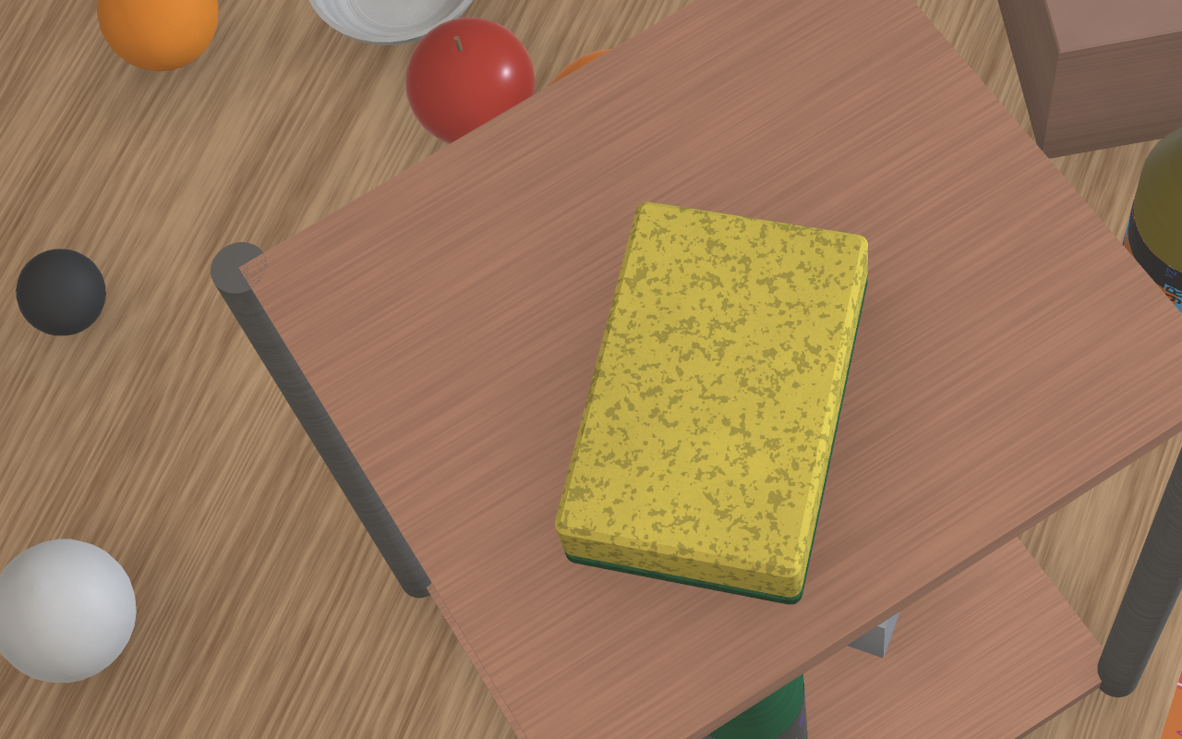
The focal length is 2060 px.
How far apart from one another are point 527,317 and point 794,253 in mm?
89

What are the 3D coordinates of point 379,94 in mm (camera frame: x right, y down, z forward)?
(-109, -142, 1062)

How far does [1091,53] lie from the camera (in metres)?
0.921

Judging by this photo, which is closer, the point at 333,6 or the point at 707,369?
the point at 707,369

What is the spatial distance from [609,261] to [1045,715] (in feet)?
1.142

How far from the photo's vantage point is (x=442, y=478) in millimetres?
627

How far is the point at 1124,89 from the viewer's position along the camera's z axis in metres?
0.953

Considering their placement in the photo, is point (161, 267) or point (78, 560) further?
point (161, 267)

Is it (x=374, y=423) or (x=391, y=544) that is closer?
(x=374, y=423)

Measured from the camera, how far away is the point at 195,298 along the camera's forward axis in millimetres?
1025

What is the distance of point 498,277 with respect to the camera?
65.4 cm

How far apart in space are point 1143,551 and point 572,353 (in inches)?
9.59

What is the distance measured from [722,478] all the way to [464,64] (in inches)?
17.91

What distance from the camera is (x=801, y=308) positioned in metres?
0.607

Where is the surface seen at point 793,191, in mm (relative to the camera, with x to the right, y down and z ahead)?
(64, -57, 655)

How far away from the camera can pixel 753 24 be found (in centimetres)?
68.2

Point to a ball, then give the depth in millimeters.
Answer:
(61, 292), 989 millimeters

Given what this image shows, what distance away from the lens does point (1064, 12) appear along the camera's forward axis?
92.5 centimetres
